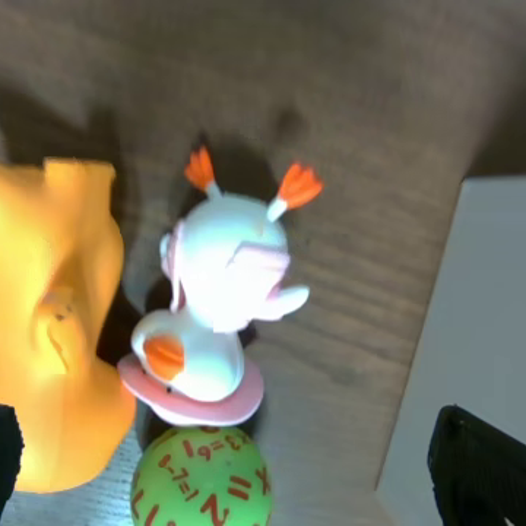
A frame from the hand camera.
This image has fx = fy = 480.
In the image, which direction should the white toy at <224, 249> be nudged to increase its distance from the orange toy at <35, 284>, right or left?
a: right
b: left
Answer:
a
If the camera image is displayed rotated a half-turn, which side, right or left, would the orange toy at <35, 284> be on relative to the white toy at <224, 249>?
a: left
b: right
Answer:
b
